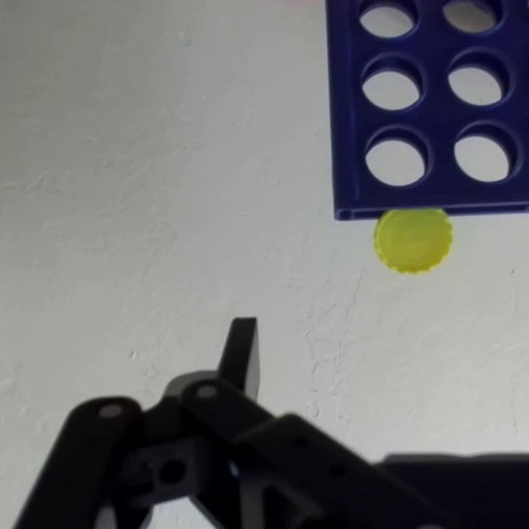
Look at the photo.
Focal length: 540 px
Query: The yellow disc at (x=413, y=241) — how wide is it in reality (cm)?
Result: 3.1
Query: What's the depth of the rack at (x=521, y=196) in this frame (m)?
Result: 0.204
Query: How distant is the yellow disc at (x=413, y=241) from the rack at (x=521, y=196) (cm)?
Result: 4.3
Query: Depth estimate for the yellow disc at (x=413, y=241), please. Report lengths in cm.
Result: 21.6
